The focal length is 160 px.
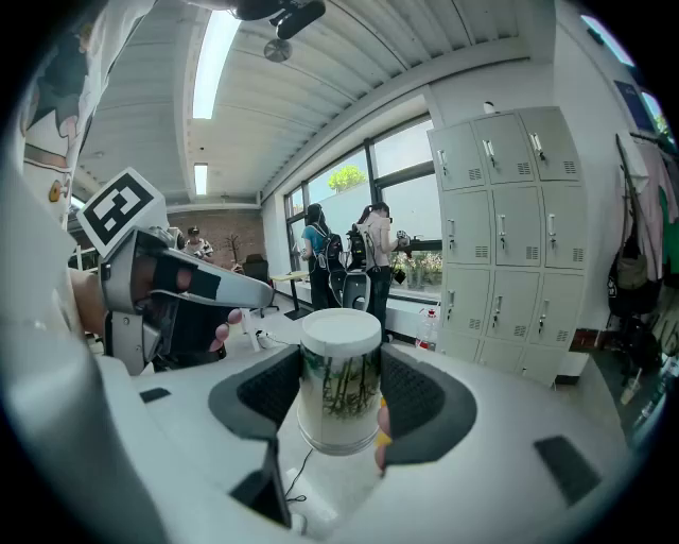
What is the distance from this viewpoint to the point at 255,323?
246.6 cm

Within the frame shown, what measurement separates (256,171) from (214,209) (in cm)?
178.8

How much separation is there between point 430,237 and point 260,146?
9.094ft

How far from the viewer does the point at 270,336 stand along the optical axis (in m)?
2.023

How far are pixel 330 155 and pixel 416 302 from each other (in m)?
2.414

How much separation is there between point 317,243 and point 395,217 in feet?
3.200

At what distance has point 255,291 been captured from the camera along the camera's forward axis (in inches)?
5.35

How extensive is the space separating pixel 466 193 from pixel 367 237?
840 millimetres

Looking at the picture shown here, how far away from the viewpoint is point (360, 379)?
8.3 centimetres

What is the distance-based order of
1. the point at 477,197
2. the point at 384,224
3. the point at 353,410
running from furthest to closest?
the point at 384,224
the point at 477,197
the point at 353,410

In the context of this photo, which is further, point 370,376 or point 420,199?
point 420,199

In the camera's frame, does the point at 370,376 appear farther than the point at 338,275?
No

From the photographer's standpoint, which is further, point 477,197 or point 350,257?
point 350,257

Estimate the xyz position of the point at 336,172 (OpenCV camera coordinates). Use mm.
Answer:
(-25, -1614, 2392)

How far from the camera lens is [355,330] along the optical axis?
93 millimetres

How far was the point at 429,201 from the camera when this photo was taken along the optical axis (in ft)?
4.822

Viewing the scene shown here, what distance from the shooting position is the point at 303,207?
3.168 meters

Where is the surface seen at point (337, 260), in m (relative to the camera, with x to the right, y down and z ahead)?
(-0.005, -0.116, 1.848)

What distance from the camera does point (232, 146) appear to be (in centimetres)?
180.0

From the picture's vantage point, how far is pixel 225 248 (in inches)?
148.55

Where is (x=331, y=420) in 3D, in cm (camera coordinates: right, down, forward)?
(-0.4, 9.8, 8.2)

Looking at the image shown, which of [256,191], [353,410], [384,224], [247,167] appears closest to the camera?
[353,410]

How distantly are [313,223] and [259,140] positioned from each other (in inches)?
64.84
